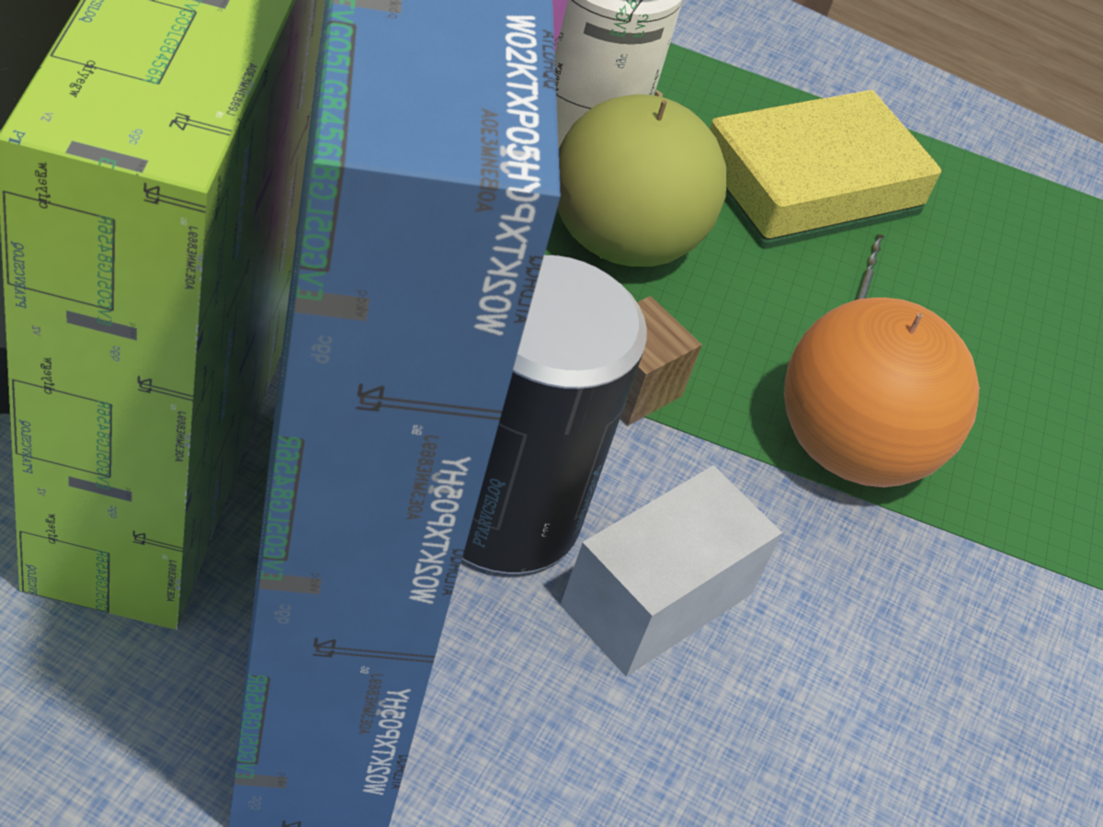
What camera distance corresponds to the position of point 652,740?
25.97 inches

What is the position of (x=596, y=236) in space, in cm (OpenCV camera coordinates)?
(2.1, -8.1, 79.5)

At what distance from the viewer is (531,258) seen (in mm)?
397

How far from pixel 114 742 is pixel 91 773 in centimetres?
1.4

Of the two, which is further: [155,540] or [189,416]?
[155,540]

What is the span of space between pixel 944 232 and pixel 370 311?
550 mm

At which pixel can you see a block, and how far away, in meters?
(668, 569), 0.661 meters

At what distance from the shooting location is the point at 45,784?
0.599 m

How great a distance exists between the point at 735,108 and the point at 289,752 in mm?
495

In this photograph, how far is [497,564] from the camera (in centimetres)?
68.8

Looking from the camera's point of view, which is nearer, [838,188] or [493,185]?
[493,185]

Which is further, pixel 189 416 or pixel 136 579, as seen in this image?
pixel 136 579

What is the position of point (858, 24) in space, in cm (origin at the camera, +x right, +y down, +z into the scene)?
(47.9, -60.9, 269.8)

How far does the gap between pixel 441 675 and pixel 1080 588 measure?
290mm

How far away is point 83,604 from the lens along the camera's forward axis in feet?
2.119

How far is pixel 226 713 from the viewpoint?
0.631 m

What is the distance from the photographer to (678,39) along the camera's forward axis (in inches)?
37.89

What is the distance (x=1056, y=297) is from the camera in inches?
34.63
